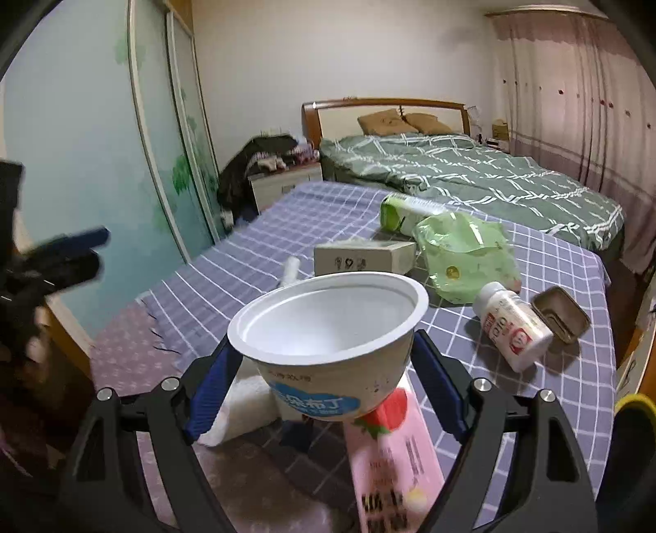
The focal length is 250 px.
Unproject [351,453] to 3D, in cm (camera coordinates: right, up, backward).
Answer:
(1.5, -10.4, -11.3)

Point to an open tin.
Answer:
[559, 313]

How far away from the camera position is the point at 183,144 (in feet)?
4.148

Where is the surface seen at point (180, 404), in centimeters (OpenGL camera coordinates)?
(-4.8, -4.5, -6.4)

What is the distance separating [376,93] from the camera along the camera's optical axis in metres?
2.037

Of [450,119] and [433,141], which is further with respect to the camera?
[450,119]

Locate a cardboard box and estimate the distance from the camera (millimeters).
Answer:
(361, 256), 198 millimeters

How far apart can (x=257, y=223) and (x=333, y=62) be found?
2268 millimetres

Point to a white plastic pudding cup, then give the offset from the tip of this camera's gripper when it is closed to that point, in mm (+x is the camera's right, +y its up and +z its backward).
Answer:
[328,320], offset (0, 8, -9)

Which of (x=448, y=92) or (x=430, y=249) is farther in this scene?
(x=448, y=92)

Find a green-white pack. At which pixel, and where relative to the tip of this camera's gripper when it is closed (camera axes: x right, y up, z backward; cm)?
(404, 213), offset (11.2, 11.4, -21.5)

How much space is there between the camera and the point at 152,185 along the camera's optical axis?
2.482ft

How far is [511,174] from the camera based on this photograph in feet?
3.902

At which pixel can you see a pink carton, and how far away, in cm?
[390, 451], 11.1 cm

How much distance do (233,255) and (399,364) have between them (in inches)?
13.91

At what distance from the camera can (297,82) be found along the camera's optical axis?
1.837 metres

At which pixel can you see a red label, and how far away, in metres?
[512, 328], 0.162 metres

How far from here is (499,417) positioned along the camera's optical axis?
51mm

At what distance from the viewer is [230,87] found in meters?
1.715

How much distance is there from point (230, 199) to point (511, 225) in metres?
2.004

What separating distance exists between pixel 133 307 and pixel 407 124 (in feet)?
8.227

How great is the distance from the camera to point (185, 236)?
1210 millimetres

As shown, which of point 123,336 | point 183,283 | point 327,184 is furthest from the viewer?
point 327,184
